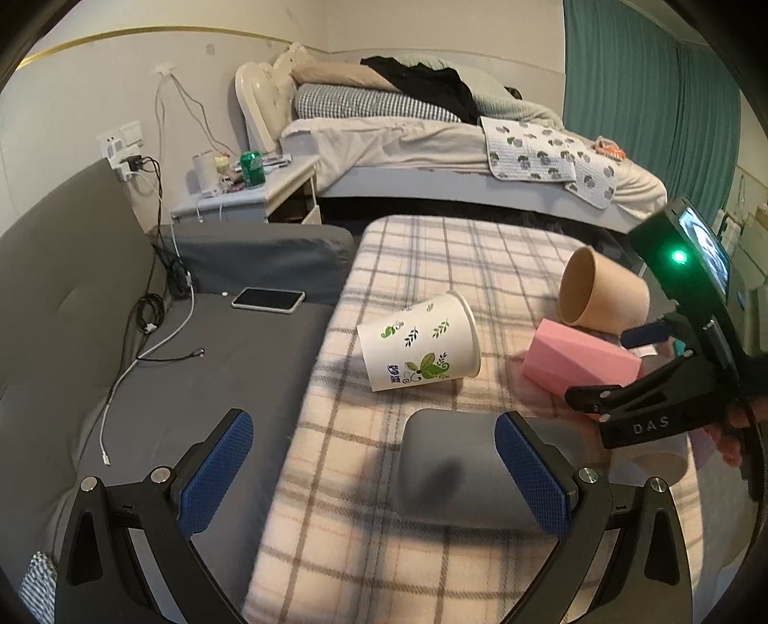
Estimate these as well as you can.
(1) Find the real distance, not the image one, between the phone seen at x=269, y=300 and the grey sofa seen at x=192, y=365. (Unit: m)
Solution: ~0.223m.
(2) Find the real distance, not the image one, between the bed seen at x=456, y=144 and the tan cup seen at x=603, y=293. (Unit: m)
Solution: ~1.094m.
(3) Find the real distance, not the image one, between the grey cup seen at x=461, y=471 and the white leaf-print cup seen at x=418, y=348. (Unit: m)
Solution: ~0.093m.
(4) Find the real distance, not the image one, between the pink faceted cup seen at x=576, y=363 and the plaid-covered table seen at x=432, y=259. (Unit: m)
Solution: ~0.234m.
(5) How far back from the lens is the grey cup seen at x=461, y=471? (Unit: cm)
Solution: ~12.6cm.
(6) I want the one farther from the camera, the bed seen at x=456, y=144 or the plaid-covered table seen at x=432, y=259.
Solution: The bed.
